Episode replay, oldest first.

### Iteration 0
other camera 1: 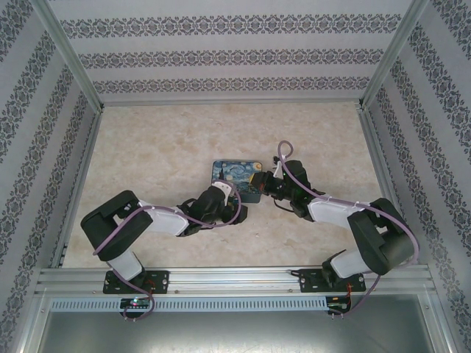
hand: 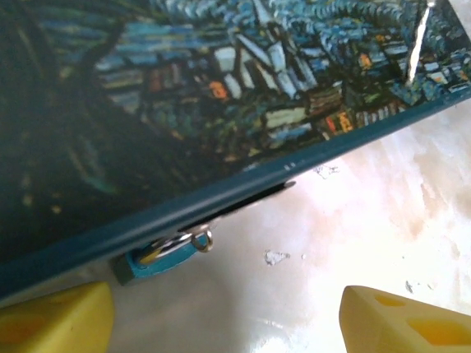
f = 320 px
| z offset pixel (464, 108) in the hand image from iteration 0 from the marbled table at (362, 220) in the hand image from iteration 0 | 8.8 cm |
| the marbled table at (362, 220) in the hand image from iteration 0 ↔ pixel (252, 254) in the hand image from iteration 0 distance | 6.5 cm |

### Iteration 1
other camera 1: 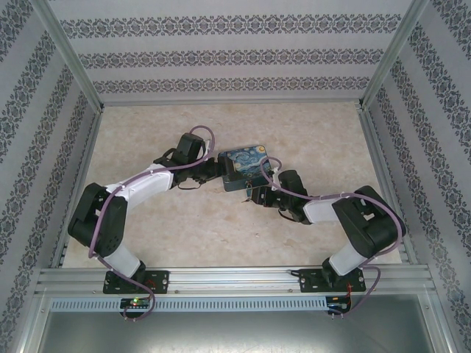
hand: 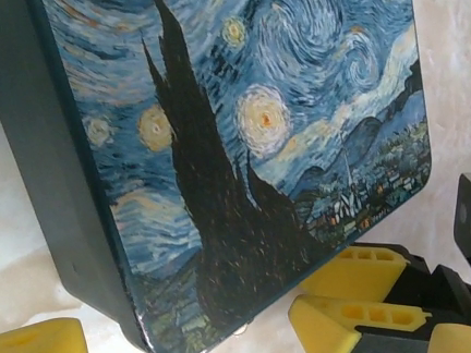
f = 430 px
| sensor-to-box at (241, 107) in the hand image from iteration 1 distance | 13.4 cm |
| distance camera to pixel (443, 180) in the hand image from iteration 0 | 20.2 cm |
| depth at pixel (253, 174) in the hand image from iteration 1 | 13.8 cm |
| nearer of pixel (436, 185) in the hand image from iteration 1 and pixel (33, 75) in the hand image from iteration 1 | Pixel (33, 75) in the hand image from iteration 1 |
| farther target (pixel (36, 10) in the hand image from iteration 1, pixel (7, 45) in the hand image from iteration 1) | Pixel (7, 45) in the hand image from iteration 1 |
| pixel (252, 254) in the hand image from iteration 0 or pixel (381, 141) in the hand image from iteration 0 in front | Pixel (252, 254) in the hand image from iteration 0 |
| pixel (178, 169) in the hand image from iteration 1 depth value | 12.0 cm |
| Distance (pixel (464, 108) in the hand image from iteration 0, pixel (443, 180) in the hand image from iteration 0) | 8.1 cm |
